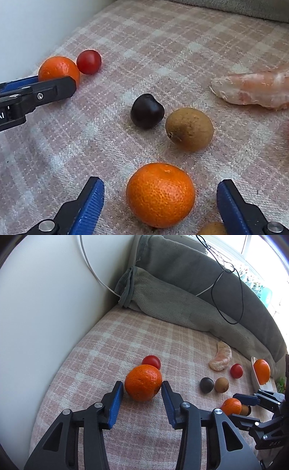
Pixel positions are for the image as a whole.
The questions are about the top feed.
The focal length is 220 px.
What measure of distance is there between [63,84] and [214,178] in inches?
5.57

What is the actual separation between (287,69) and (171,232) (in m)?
0.130

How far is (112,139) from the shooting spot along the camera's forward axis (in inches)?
6.47

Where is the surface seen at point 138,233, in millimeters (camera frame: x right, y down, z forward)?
(-5, 69, 120)

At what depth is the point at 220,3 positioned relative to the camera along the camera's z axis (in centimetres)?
21.4

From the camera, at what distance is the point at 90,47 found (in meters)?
0.249

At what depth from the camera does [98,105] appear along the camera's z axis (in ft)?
0.616

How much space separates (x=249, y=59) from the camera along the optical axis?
17.1cm

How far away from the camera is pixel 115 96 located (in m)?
0.189

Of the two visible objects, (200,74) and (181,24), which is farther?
(181,24)

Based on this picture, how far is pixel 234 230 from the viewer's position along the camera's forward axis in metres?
0.079

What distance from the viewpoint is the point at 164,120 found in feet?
0.535

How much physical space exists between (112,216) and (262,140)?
0.108 m

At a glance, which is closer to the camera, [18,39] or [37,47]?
[18,39]

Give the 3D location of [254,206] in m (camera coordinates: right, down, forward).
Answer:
(0.047, 0.038, 0.082)

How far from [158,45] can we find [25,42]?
0.190m

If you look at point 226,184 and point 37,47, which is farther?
point 37,47

